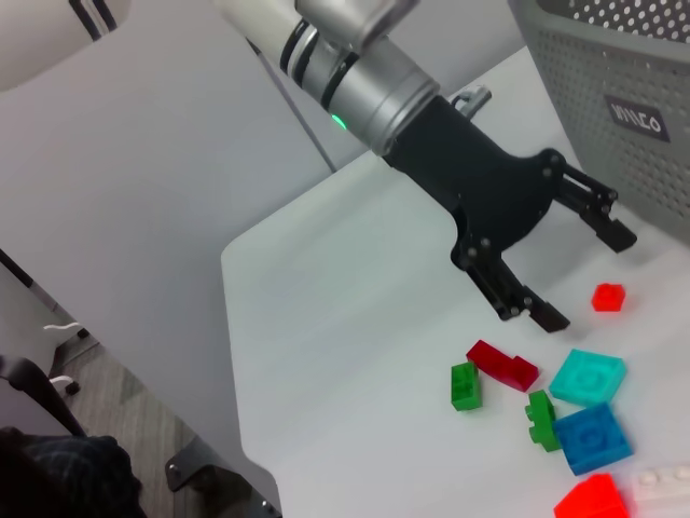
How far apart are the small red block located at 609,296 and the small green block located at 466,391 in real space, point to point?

11.0 centimetres

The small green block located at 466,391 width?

1.8 centimetres

